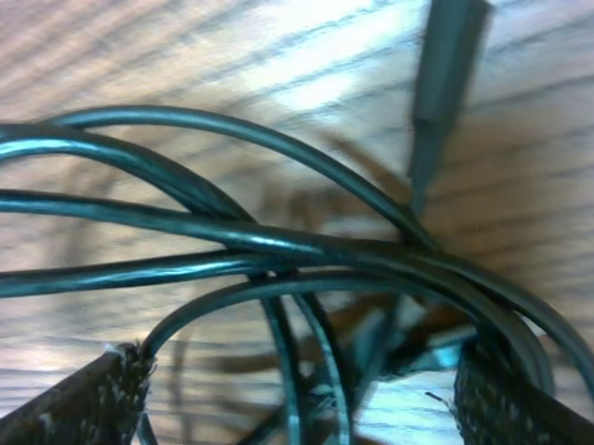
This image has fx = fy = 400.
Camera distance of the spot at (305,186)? ~10.2 centimeters.
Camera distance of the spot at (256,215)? ~10.7 centimeters.
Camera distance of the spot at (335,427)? ~11.2 centimeters.
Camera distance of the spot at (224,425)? ~12.7 centimeters.
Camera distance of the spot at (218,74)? ~10.1 centimeters.
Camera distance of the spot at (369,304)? ~10.3 centimeters.
